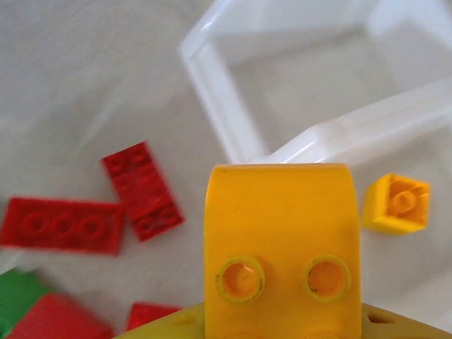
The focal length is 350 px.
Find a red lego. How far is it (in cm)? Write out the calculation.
Pixel: (84, 226)
Endpoints: (59, 250), (63, 201)
Apparent size = √((63 − 59)² + (250 − 201)²) = 49 px
Real size ≈ 3.1 cm
Depth = focal length × real size ÷ apparent size = 350 × 3.1 ÷ 49 = 22.1 cm
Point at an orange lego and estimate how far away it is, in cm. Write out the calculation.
Pixel: (284, 313)
Endpoints: (205, 284), (360, 284)
Apparent size = 360 − 205 = 155 px
Real size ≈ 2.9 cm
Depth = focal length × real size ÷ apparent size = 350 × 2.9 ÷ 155 = 6.5 cm
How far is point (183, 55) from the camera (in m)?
0.252
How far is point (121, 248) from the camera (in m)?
0.237
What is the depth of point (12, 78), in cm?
25.6
